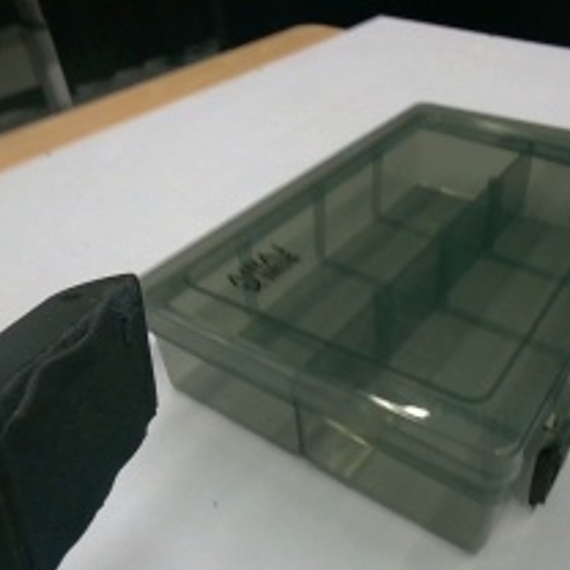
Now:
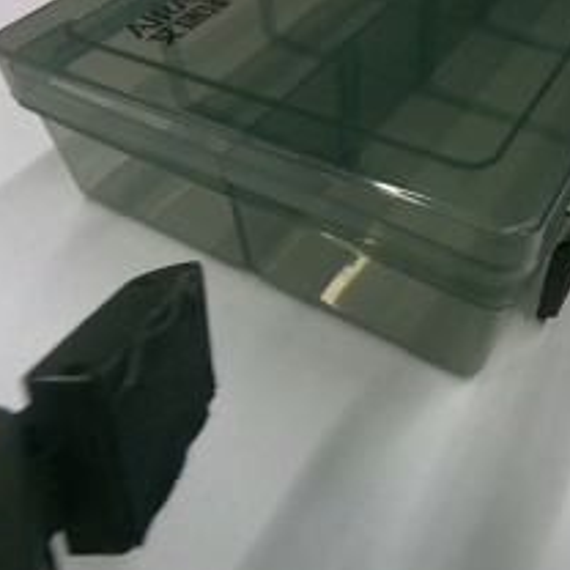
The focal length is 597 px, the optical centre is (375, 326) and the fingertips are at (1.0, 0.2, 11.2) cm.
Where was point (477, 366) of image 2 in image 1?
[480, 545]
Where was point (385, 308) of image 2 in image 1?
[406, 495]
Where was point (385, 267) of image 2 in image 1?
[404, 465]
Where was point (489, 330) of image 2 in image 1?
[486, 520]
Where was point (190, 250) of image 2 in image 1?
[254, 436]
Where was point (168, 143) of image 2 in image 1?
[235, 358]
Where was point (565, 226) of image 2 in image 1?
[544, 438]
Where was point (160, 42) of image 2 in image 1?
[251, 290]
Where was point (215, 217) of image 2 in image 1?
[273, 413]
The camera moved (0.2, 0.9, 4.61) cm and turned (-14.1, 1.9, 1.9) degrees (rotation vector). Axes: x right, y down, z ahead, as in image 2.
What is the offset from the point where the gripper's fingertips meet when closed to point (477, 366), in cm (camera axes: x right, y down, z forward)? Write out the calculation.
Match in image 1: (480, 545)
Lens distortion: small
Corrected for the turn = (480, 545) rotated by (14.1, -1.9, -1.9) degrees = (459, 386)
Shift in y = 386 - 366 = 20 px
Pixels from centre = 386 - 326 = 60 px
Depth = (focal length * move down - pixels from centre * move ahead) / shift = (597 * 0.9 - 60 * 4.61) / 20 = (537.3 - 276.6) / 20 = 260.7 / 20 = 13.0 cm
Right of the camera = (x - centre x) * depth / focal length = (477 - 375) * 13.0 / 597 = 2.2 cm
Down from the camera = (y - centre y) * depth / focal length = (366 - 326) * 13.0 / 597 = 0.9 cm
Offset = (right, down, depth) - fingertips = (2.2, 0.9, 13.0) - (1.0, 0.2, 11.2) = (1.2, 0.7, 1.8) cm
Between the fingers? no
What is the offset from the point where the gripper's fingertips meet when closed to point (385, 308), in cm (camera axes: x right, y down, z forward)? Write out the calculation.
Match in image 1: (406, 495)
Lens distortion: small
Corrected for the turn = (406, 495) rotated by (14.1, -1.9, -1.9) degrees = (388, 343)
Shift in y = 343 - 308 = 35 px
Pixels from centre = 343 - 326 = 17 px
Depth = (focal length * move down - pixels from centre * move ahead) / shift = (597 * 0.9 - 17 * 4.61) / 35 = (537.3 - 78.37) / 35 = 458.93 / 35 = 13.1 cm
Right of the camera = (x - centre x) * depth / focal length = (385 - 375) * 13.1 / 597 = 0.2 cm
Down from the camera = (y - centre y) * depth / focal length = (308 - 326) * 13.1 / 597 = -0.4 cm
Offset = (right, down, depth) - fingertips = (0.2, -0.4, 13.1) - (1.0, 0.2, 11.2) = (-0.8, -0.6, 1.9) cm
Between the fingers? no
